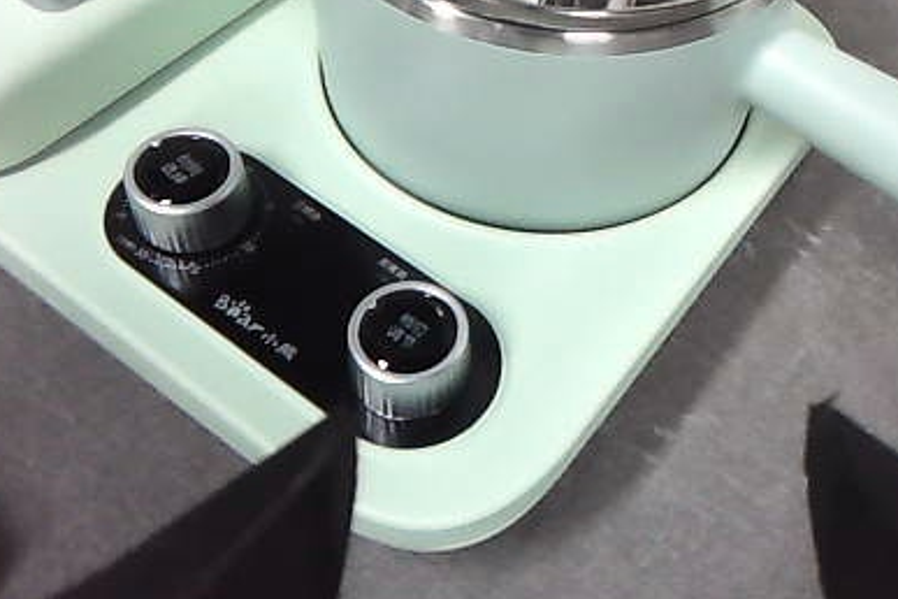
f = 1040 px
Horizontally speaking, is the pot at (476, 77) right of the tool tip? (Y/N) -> N
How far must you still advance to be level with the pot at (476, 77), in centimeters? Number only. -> 17.1
